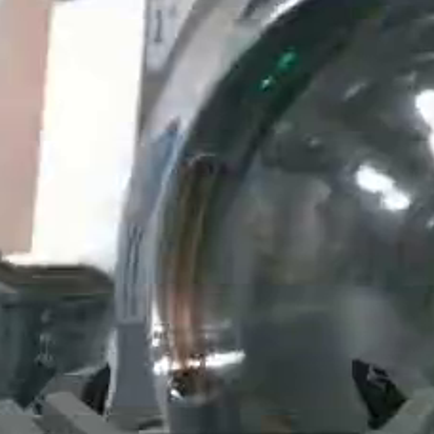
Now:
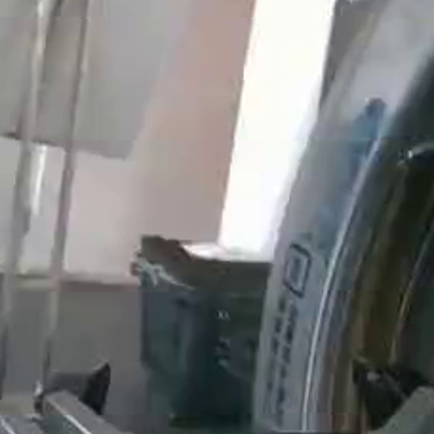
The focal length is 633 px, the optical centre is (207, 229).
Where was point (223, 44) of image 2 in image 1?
[17, 63]
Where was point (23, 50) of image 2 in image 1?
out of view
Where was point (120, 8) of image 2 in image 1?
out of view
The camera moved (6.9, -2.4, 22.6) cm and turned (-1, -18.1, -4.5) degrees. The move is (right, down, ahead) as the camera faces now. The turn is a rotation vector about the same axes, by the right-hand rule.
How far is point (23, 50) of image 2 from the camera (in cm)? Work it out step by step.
Same point in image 1: out of view, so can't triangulate
Depth by eye ≈ 136.7 cm
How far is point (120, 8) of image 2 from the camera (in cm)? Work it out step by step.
Same point in image 1: out of view, so can't triangulate
Depth by eye ≈ 147.6 cm
